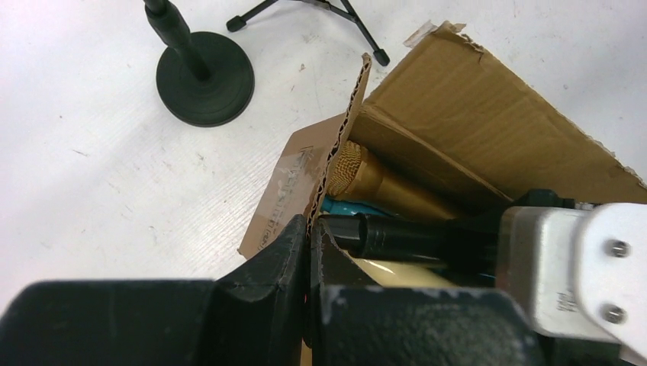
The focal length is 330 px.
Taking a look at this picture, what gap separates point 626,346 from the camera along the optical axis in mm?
96

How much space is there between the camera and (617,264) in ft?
0.318

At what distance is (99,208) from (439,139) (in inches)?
14.42

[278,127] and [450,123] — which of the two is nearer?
[450,123]

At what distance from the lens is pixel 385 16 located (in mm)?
412

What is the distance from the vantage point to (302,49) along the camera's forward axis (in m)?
0.400

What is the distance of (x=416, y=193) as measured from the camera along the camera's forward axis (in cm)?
27.4

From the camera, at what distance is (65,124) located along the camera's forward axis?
36.9 cm

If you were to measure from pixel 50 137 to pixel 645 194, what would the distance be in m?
0.549

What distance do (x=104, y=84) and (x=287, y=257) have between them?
0.394 meters

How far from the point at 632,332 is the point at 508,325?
0.334 ft

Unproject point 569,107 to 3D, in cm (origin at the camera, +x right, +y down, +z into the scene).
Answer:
(32.7, -10.5, 43.0)

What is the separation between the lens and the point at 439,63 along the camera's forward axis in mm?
171

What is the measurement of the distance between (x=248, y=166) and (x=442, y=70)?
0.865 ft

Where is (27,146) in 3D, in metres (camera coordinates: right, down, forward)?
(-0.328, -0.045, 0.364)

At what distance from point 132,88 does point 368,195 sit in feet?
1.005

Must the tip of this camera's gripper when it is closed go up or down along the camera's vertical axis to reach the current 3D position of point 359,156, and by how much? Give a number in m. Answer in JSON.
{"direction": "up", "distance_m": 0.039}

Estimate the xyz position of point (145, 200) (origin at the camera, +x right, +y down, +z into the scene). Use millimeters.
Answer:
(-201, 16, 374)

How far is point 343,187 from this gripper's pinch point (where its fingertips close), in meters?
0.101

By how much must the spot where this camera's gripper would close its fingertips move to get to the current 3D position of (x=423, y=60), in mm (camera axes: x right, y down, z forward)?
(58, -83, 21)

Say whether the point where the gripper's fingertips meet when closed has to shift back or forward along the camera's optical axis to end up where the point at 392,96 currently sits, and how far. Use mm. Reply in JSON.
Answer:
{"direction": "forward", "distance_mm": 42}

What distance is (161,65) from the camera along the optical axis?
36.9 cm

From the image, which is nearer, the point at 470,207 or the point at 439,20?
the point at 470,207

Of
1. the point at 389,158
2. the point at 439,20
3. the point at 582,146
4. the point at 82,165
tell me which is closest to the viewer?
the point at 582,146

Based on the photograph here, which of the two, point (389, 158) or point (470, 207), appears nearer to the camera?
point (389, 158)

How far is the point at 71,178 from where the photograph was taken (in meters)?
0.367

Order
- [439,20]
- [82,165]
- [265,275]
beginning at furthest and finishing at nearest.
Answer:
[439,20], [82,165], [265,275]
